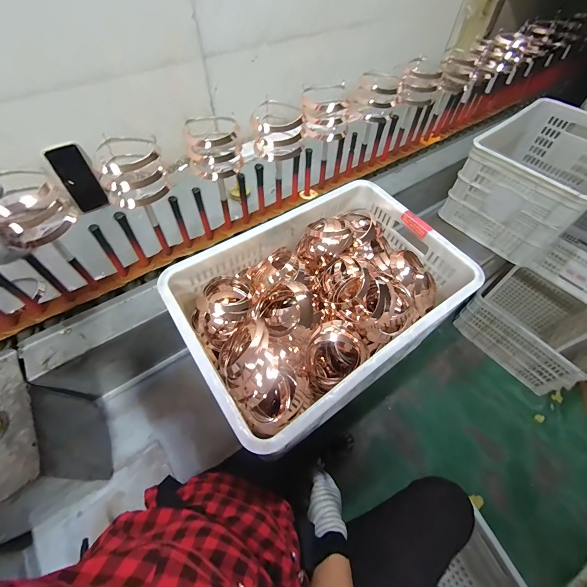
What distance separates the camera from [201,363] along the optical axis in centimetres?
46.0

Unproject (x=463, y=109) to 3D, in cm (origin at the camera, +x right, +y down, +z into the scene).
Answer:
(60.9, -66.2, 102.8)

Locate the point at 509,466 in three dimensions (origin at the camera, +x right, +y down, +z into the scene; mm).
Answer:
(935, 741, 1302)

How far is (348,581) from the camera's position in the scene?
0.452 metres

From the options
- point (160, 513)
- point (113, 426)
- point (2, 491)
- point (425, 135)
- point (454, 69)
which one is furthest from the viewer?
point (425, 135)

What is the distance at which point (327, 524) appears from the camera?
52.5 cm

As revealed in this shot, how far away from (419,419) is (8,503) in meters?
1.389

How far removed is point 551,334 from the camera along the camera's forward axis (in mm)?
1461

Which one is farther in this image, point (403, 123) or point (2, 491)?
point (403, 123)

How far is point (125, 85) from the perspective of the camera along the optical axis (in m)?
0.769

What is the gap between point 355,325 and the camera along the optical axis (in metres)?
0.561

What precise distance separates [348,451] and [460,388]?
2.110 ft

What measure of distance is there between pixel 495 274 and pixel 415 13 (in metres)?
1.117

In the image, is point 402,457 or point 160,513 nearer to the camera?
point 160,513

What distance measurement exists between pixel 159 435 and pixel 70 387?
0.690 ft

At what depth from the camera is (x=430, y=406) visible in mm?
1398

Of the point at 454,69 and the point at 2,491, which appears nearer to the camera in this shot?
the point at 2,491

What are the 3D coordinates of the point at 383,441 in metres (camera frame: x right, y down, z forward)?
(0.403, 0.655, 1.346)

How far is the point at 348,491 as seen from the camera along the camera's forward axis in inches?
43.11

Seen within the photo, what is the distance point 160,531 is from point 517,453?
1502mm

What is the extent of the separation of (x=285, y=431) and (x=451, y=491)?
15.20 inches

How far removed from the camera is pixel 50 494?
0.515 metres

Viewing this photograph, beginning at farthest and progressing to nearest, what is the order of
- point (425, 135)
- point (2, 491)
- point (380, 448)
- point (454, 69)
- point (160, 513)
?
point (380, 448) > point (425, 135) > point (454, 69) > point (2, 491) > point (160, 513)
